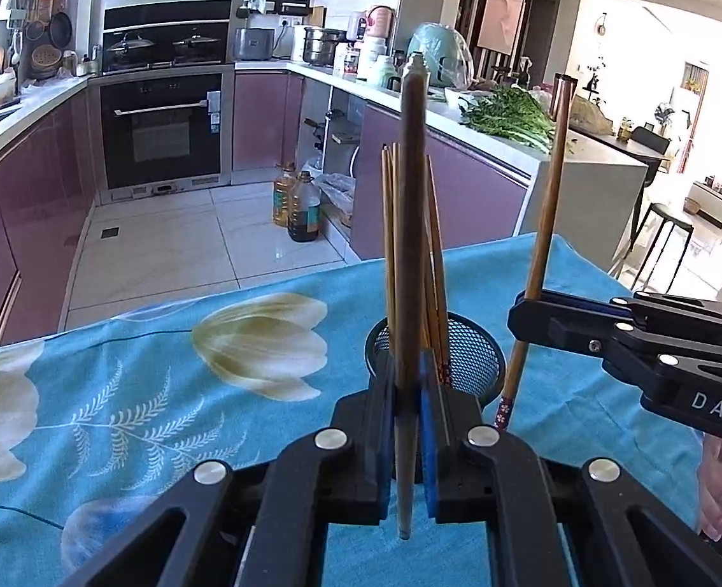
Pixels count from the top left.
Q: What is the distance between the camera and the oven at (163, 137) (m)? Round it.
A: 2.0 meters.
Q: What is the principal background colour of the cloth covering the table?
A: Blue
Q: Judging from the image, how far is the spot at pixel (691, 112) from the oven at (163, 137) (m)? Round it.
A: 6.6 meters.
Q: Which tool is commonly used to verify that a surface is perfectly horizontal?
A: A spirit level
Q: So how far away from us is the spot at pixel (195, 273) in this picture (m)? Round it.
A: 1.6 meters.
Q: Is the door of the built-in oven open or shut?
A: Shut
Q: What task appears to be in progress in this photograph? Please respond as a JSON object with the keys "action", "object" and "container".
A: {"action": "placing or removing", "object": "chopsticks", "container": "round mesh holder"}
